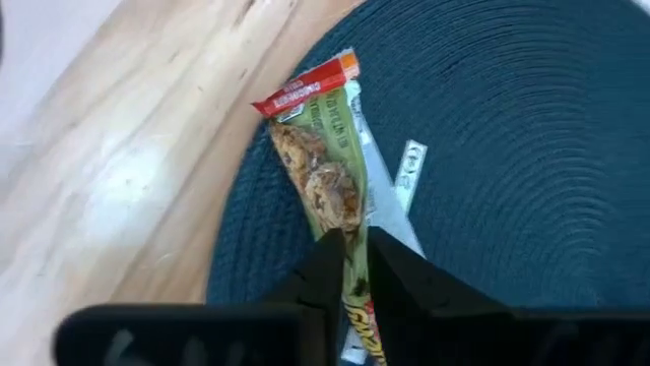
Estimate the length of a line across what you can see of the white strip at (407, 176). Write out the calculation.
Real size ≈ 2.9 cm
Endpoints: (400, 202), (418, 142)
Apparent size = √((418 − 400)² + (202 − 142)²) = 63 px
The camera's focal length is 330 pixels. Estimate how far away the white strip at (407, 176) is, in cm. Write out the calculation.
Depth = focal length × real size / apparent size = 330 × 2.9 / 63 = 15.2 cm
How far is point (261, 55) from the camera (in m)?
0.136
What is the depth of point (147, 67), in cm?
12.3
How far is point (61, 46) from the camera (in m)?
0.116
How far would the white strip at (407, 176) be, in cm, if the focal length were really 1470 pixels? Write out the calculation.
Depth = focal length × real size / apparent size = 1470 × 2.9 / 63 = 67.7 cm
